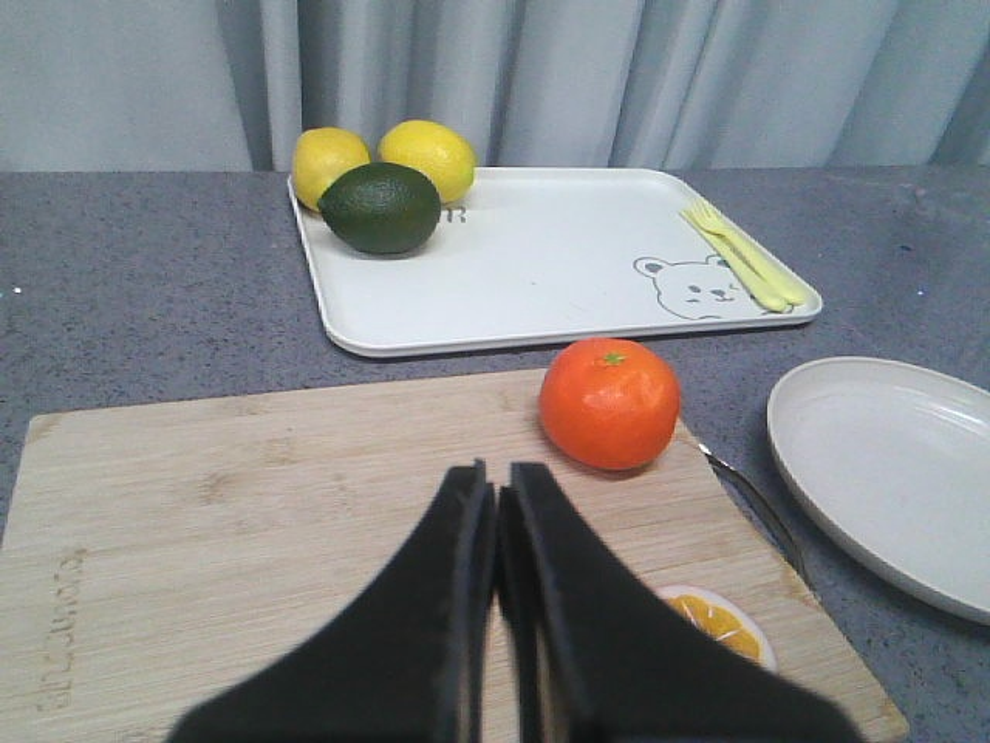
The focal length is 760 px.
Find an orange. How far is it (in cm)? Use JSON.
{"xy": [610, 393], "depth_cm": 36.0}
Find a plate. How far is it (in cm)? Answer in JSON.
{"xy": [877, 440], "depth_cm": 46.0}
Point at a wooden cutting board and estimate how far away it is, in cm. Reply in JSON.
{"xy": [183, 537], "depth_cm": 31.7}
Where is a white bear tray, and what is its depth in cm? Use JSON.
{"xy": [551, 254], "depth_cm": 60.0}
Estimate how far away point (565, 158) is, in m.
0.767
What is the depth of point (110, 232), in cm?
53.3
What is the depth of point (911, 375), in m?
0.490
